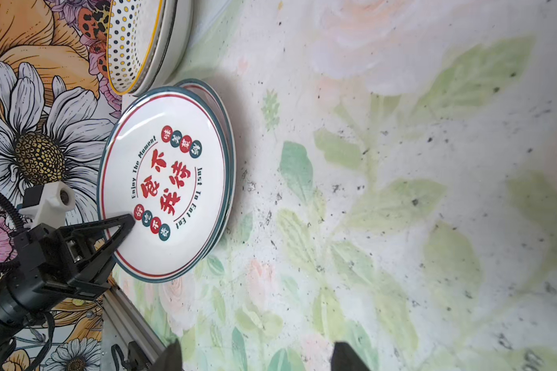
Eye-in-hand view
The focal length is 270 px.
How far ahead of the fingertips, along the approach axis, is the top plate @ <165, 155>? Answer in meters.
0.250

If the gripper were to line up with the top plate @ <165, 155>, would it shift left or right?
left

